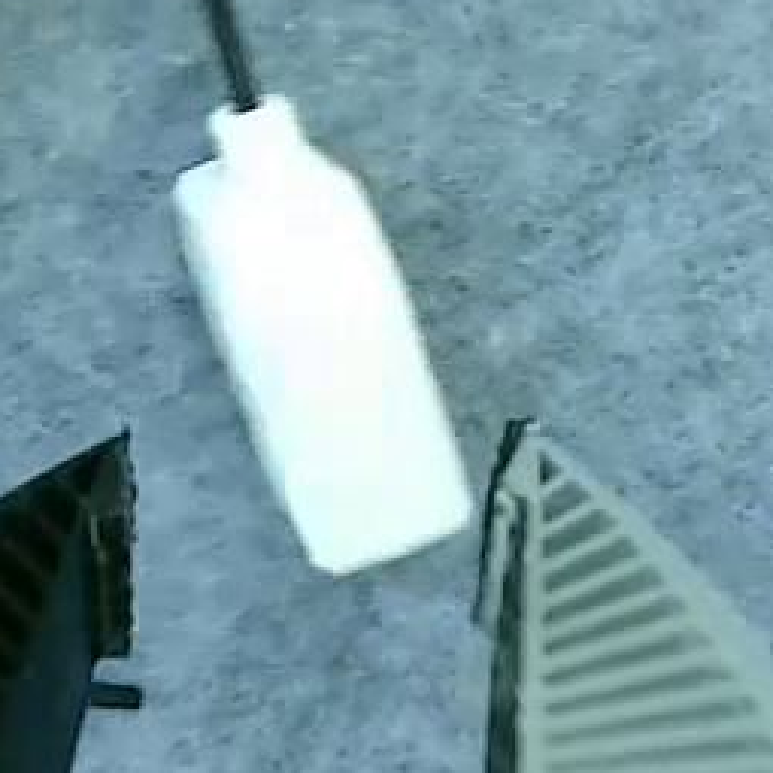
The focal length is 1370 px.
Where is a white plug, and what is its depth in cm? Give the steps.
Location: (304, 304)
Edge pixels: (235, 112), (400, 552)
Size in the image = √((400 − 235)² + (552 − 112)²) = 470 px
Actual size ≈ 5.7 cm
Distance from the camera = focal length × actual size / size in the image = 1370 × 5.7 / 470 = 16.6 cm
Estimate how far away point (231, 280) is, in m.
0.164
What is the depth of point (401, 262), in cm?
18.3
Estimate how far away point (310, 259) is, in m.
0.160
